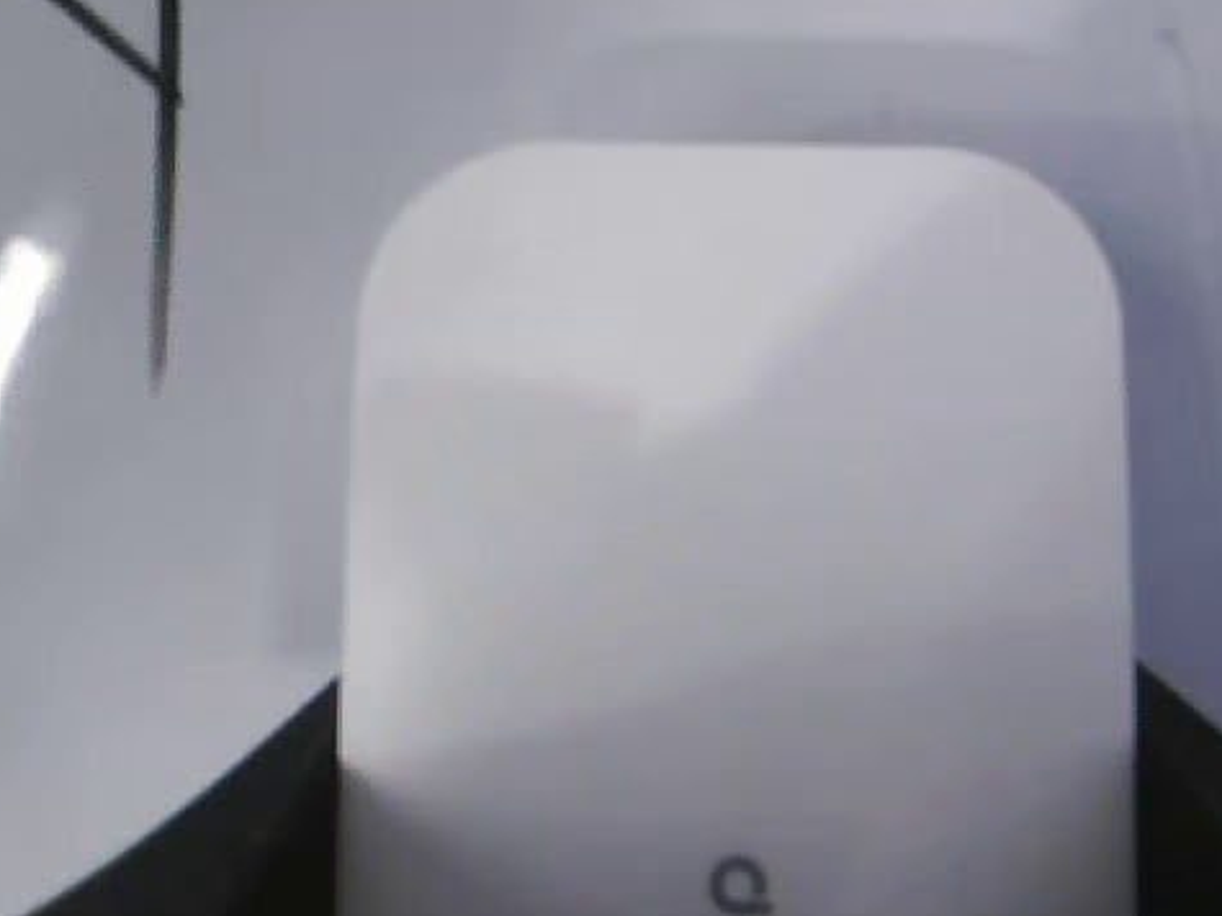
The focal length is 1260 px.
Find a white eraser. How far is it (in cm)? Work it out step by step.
Position in the image: (737, 688)
Endpoints: (348, 641), (1130, 641)
Span in the image = 1130 - 348 = 782 px
Real span ≈ 5.9 cm
Depth = focal length * real span / span in the image = 1260 * 5.9 / 782 = 9.5 cm
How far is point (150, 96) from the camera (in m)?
0.129
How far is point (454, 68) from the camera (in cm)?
12.9
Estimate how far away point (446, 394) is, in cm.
9.6
